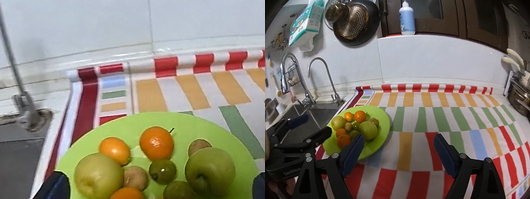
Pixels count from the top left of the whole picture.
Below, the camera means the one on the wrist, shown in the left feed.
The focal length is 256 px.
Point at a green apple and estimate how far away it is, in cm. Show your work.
Position in the image: (209, 172)
Edges: (199, 195), (219, 148)
Span in the image = sqrt((219 - 199)**2 + (195 - 148)**2) = 51 px
Physical span ~ 4.9 cm
Depth = focal length * physical span / span in the image = 256 * 4.9 / 51 = 24.6 cm
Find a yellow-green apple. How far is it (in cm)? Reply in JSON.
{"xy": [99, 175], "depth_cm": 22.9}
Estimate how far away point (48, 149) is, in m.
0.33
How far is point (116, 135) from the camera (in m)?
0.32
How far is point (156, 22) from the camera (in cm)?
43.0
